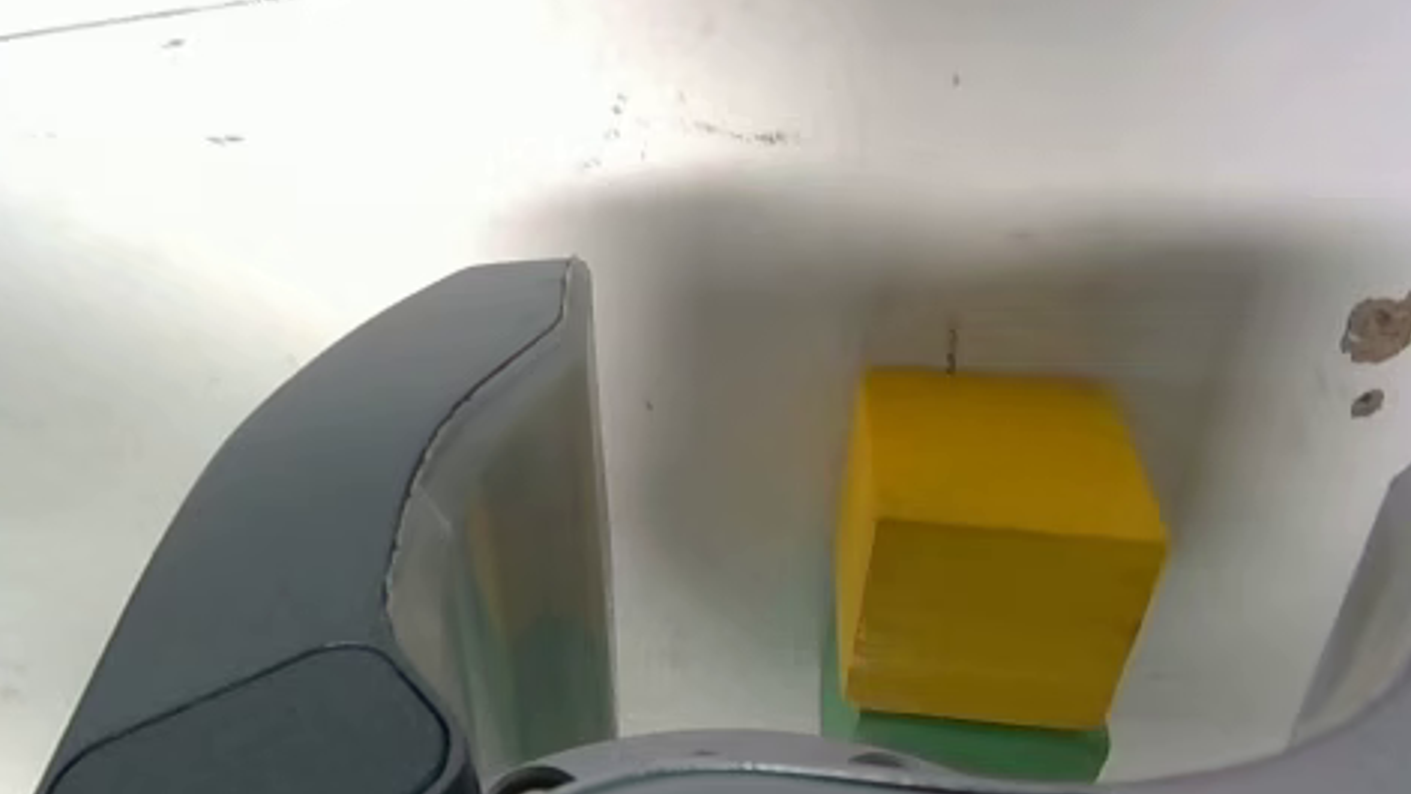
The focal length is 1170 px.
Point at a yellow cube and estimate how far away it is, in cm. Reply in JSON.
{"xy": [999, 528], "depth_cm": 16.3}
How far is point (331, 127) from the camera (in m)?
0.186
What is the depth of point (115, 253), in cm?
20.6
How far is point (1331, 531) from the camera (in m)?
0.203
